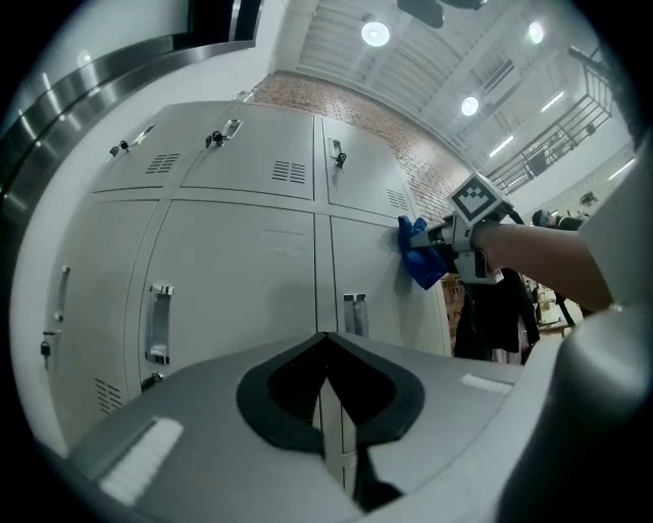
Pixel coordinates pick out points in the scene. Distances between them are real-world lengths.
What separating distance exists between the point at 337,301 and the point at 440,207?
2026 millimetres

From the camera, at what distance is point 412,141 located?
7.279 feet

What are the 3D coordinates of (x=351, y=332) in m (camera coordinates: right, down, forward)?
(0.038, 0.113, 0.222)

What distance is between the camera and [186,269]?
17.4 centimetres

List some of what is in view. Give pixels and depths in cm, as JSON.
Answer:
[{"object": "cloth", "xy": [419, 255], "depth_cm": 29.0}]

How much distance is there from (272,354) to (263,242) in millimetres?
186

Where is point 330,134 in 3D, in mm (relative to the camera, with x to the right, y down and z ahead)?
(10, -397, 410)

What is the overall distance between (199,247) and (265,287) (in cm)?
11.9

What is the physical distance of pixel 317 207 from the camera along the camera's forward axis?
11.22 inches

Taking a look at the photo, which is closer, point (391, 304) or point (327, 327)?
point (327, 327)

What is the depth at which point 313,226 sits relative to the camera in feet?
0.877

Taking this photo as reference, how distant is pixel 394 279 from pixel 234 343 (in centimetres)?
28.7

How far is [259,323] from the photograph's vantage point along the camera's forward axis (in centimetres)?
18.7

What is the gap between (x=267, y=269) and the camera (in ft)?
0.709

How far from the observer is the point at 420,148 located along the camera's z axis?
2233mm

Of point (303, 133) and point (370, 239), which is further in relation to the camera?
point (303, 133)

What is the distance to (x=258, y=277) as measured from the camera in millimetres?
207

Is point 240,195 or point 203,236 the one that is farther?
point 240,195
